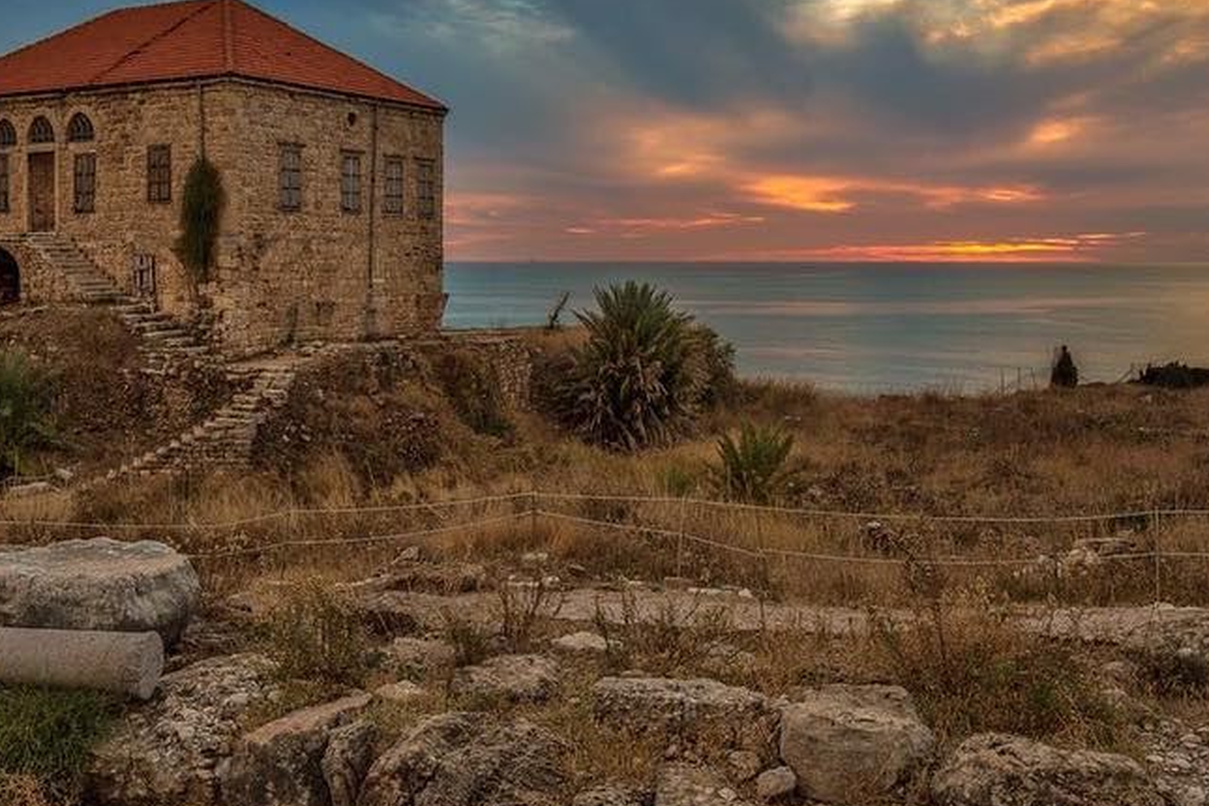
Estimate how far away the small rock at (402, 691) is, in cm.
555.9
